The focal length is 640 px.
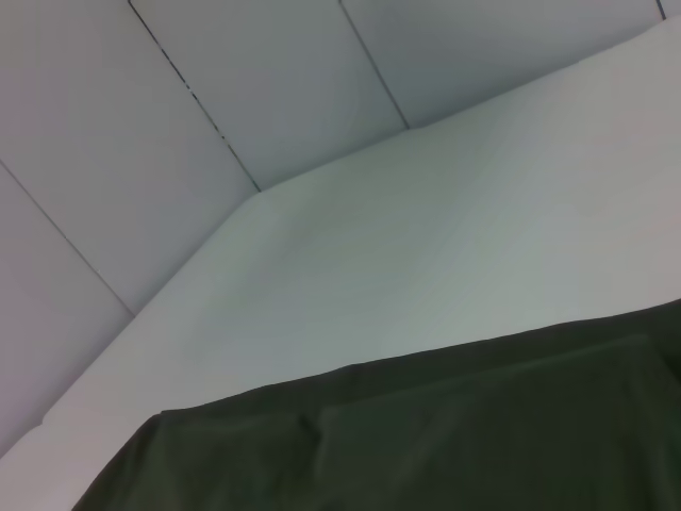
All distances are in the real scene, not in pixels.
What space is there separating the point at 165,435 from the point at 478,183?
423 millimetres

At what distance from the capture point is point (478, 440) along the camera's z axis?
0.392 m

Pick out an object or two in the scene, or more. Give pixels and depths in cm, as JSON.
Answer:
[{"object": "panelled wall", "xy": [161, 128], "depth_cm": 115.0}]

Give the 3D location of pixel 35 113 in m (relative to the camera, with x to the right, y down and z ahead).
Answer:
(-0.469, -0.217, 0.981)

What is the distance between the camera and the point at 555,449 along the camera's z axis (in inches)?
13.91

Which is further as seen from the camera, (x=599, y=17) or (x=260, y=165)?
(x=260, y=165)

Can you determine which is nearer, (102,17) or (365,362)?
(365,362)

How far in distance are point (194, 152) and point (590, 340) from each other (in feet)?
3.073

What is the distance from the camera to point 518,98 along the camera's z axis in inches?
35.03

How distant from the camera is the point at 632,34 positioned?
83.7 cm

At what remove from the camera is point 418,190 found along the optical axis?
0.811m

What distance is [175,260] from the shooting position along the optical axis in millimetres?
1149

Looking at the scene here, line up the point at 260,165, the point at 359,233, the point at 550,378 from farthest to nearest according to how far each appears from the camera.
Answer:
the point at 260,165 → the point at 359,233 → the point at 550,378

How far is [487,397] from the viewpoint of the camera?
16.42 inches

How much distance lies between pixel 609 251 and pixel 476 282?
11.1 cm

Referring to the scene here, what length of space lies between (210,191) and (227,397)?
0.663m

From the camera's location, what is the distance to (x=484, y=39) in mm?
917

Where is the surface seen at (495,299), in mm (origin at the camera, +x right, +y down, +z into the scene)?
(118, 34, 513)
